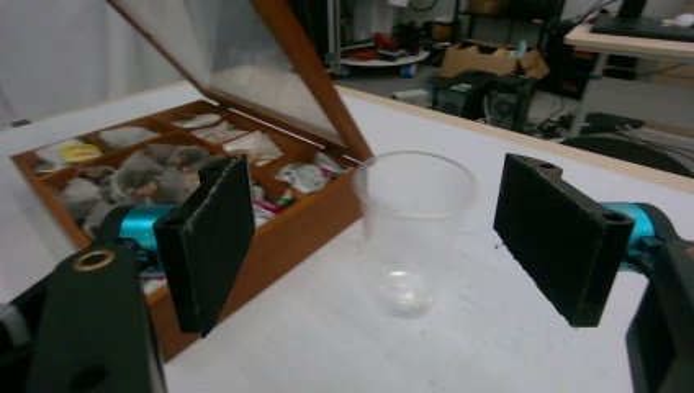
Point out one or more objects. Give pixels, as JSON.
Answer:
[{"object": "clear plastic cup", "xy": [410, 238]}]

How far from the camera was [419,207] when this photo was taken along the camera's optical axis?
247mm

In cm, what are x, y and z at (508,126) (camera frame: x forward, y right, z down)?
(168.7, 76.8, -32.8)

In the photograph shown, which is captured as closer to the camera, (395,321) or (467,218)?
(395,321)

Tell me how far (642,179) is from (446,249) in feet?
1.054

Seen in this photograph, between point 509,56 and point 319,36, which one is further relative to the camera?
point 319,36

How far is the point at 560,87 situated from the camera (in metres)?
2.540

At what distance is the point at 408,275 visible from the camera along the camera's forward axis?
0.689 ft

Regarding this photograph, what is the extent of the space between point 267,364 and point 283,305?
0.043 m

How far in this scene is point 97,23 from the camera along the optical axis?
1492 mm

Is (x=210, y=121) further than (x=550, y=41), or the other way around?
(x=550, y=41)

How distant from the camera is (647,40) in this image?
111.2cm

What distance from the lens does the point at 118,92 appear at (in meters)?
1.634

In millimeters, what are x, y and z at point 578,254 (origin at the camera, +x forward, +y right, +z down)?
(76, 50, 13)

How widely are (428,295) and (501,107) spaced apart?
5.432ft

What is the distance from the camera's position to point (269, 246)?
0.242 m

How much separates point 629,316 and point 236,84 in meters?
0.369

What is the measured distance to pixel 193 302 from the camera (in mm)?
75
